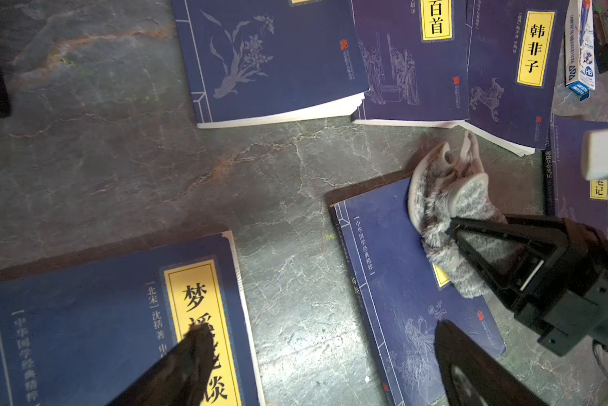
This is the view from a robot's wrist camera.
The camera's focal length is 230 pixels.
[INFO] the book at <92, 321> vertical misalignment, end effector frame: 2.8 centimeters down.
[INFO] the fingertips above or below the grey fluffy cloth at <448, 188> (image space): Below.
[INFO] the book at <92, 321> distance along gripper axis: 2.6 centimeters.
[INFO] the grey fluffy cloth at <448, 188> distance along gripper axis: 13.2 centimeters.
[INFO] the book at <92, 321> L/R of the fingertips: Left.
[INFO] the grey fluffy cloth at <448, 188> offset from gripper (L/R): 11.4 centimeters right.
